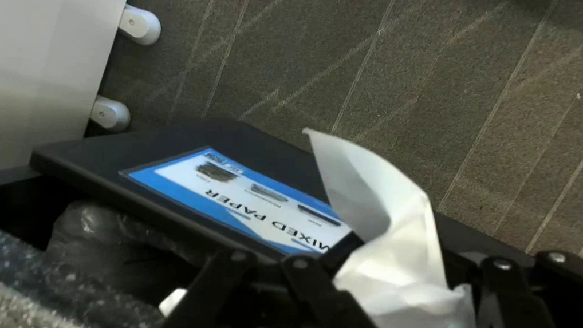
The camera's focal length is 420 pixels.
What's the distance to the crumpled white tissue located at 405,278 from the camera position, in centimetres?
13.4 cm
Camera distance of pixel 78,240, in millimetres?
404 mm
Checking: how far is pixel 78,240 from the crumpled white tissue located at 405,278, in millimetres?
364 mm
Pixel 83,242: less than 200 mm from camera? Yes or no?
No
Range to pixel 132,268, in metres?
0.458 m
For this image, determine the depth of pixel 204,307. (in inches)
3.9 in
